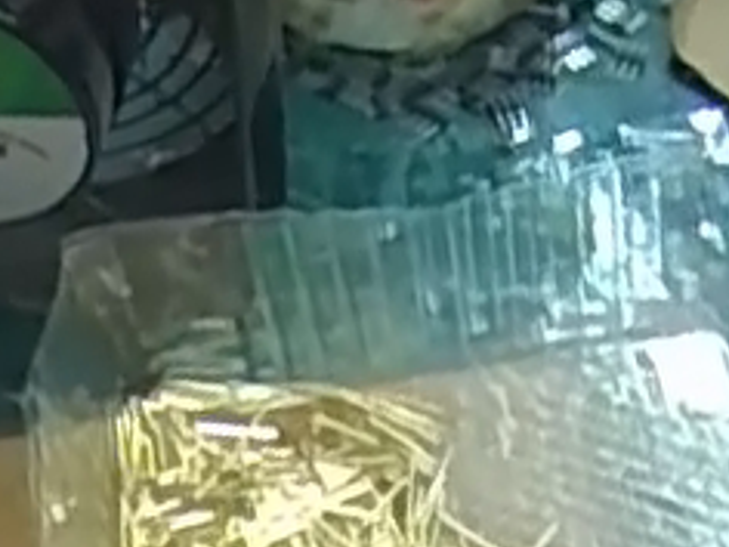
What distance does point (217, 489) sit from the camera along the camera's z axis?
332 mm

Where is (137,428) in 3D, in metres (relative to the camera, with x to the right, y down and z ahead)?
(-0.043, 0.029, 0.341)

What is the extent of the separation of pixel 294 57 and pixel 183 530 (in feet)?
0.42

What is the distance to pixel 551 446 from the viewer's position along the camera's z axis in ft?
1.13

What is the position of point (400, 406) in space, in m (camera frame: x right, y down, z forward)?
(0.007, 0.025, 0.349)

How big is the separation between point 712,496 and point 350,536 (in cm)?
6.6

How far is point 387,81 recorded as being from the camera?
0.41 meters

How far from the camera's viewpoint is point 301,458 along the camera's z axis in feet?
1.11

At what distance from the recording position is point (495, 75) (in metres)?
0.41

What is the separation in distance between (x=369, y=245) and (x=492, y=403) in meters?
0.04

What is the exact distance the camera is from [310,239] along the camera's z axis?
1.204 feet

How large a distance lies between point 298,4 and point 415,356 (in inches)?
3.84

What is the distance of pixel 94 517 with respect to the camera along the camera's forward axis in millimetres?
332

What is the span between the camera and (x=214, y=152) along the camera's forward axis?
1.242 ft

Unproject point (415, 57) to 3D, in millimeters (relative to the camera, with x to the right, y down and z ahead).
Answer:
(12, -49, 410)

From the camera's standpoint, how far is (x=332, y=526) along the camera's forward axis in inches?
12.99

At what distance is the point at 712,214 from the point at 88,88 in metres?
0.14
